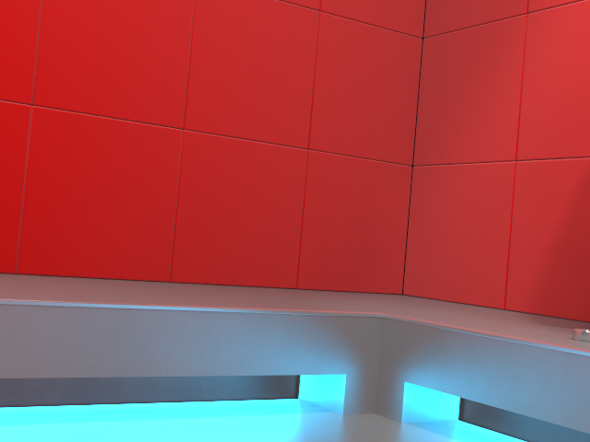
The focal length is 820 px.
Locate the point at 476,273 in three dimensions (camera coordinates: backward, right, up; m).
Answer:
(-2.90, 0.63, -0.18)

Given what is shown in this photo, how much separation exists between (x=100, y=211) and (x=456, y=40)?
1476mm

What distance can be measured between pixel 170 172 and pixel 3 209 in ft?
1.81

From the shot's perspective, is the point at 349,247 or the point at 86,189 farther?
the point at 349,247

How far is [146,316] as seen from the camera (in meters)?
1.72

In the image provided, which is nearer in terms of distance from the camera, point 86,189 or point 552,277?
point 86,189

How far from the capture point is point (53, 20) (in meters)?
2.39

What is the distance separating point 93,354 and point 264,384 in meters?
0.60

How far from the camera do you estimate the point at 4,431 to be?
5.05 feet

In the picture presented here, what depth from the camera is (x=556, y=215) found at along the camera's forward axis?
264 centimetres

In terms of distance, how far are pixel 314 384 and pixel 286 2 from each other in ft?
4.59

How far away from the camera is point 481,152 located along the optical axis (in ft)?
9.59

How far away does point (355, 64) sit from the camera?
304cm

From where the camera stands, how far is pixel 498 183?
9.35ft

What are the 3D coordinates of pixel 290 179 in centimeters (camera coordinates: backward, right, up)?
(-288, -2, 15)

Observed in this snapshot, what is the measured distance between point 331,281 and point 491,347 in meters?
1.24

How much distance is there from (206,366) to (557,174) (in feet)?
4.64

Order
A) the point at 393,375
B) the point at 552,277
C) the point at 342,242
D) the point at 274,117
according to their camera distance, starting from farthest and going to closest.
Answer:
1. the point at 342,242
2. the point at 274,117
3. the point at 552,277
4. the point at 393,375

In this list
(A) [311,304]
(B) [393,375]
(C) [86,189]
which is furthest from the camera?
(C) [86,189]

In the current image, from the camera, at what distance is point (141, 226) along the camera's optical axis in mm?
2563

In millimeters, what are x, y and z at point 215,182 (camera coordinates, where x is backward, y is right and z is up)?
(-2713, -265, 128)

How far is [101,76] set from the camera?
8.13ft

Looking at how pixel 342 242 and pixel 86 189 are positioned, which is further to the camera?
pixel 342 242
